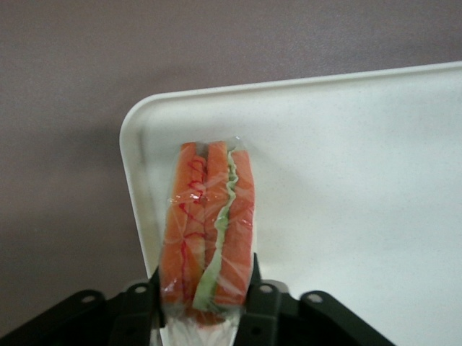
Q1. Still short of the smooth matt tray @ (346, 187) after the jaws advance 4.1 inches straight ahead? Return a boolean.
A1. false

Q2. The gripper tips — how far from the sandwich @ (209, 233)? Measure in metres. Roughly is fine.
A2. 0.04 metres

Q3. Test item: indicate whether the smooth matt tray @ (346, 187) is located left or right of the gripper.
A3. right

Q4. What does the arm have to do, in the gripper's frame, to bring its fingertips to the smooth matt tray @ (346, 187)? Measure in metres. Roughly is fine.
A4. 0.10 metres right, 0.04 metres up, 0.05 metres forward

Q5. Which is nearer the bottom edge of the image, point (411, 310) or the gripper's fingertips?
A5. point (411, 310)

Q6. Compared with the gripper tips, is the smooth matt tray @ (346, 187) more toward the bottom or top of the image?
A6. top

